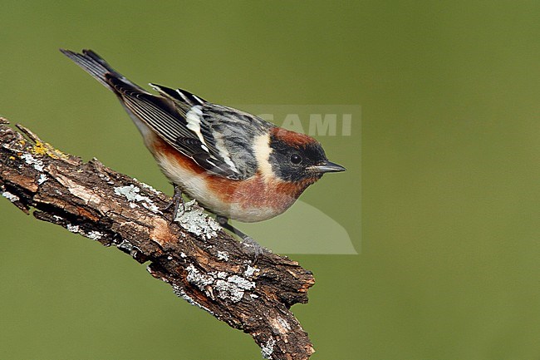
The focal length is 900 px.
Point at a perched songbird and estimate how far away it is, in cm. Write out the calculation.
Location: (215, 147)
Edge pixels: (61, 50), (300, 192)
Span in the image = √((300 - 61)² + (192 - 50)²) = 278 px
Real span ≈ 11.8 cm
Distance = focal length × real span / span in the image = 900 × 11.8 / 278 = 38.2 cm
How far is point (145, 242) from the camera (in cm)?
35.2
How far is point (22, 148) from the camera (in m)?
0.341
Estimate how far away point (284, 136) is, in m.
0.376
